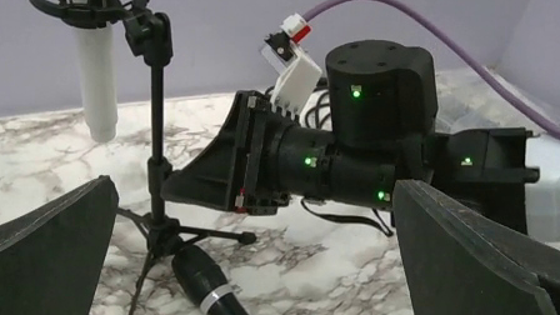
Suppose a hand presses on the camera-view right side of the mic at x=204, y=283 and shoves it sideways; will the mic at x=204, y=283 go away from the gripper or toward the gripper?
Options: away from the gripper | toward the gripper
away from the gripper
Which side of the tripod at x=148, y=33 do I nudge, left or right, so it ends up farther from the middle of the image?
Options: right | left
right
